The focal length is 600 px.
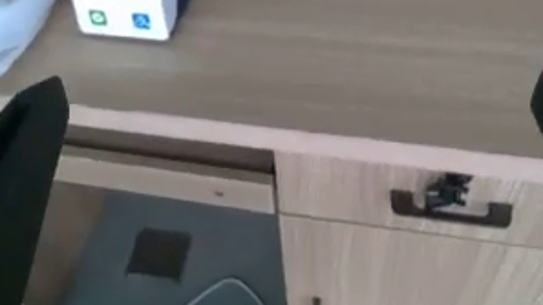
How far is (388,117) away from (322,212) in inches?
5.58

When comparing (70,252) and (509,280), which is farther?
(70,252)

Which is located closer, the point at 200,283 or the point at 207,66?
the point at 207,66

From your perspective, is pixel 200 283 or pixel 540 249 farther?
pixel 200 283

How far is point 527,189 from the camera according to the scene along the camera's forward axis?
1.712 feet

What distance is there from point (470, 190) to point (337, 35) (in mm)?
190

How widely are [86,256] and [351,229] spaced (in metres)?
0.715

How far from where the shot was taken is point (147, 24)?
56.0 cm

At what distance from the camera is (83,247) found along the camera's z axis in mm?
1179

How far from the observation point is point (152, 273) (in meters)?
1.138

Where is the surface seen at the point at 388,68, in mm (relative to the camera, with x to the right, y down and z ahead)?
(105, -78, 545)

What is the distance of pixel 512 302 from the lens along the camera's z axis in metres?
0.697

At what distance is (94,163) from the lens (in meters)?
0.610

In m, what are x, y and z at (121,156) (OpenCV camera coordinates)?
(-0.157, 0.003, 0.609)

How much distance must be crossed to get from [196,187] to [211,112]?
11.6cm

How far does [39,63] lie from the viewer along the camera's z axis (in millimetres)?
566

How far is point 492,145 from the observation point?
487 millimetres

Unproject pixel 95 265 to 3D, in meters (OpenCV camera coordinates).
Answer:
(-0.345, 0.219, 1.152)

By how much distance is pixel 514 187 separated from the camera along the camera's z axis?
522mm

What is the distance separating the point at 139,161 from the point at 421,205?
28.0 centimetres

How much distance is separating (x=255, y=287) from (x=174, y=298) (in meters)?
0.151
